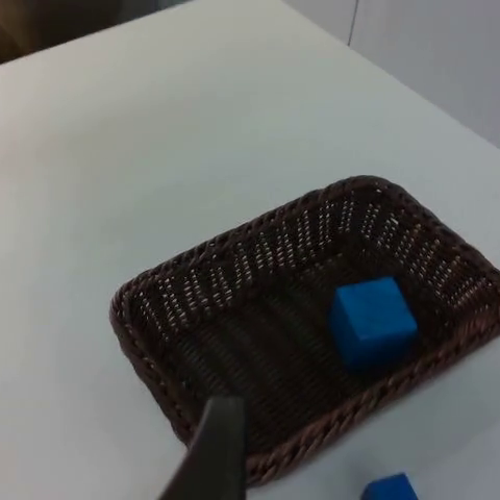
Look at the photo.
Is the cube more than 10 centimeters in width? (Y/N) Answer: N
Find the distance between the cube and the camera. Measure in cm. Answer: 48.9 centimeters
